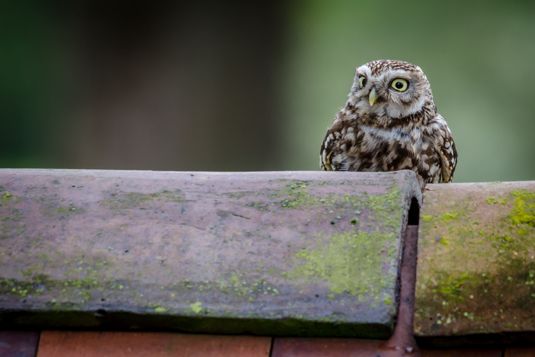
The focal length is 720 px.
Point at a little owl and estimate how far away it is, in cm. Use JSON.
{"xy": [390, 126], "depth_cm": 66.1}
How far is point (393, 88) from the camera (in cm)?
67.0
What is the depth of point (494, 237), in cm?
40.4
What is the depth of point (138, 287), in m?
0.400
